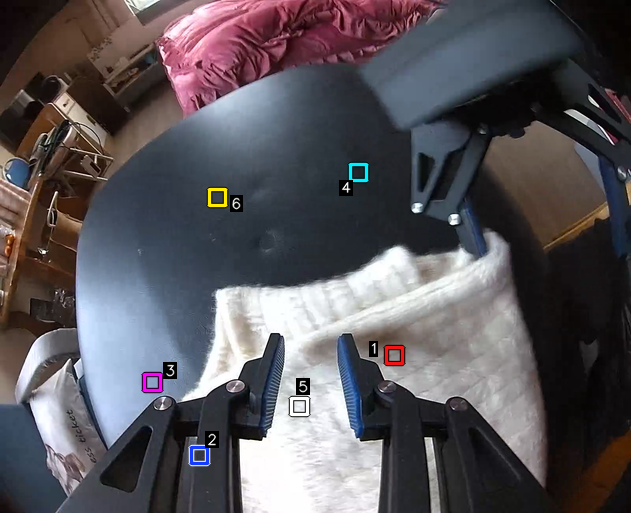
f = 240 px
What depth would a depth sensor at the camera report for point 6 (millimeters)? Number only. 236
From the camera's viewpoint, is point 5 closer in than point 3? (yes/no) yes
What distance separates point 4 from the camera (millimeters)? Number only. 226
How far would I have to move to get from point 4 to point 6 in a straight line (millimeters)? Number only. 150
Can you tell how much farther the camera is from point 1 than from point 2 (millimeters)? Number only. 109
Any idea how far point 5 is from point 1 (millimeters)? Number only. 77
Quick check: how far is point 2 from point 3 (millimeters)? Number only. 214
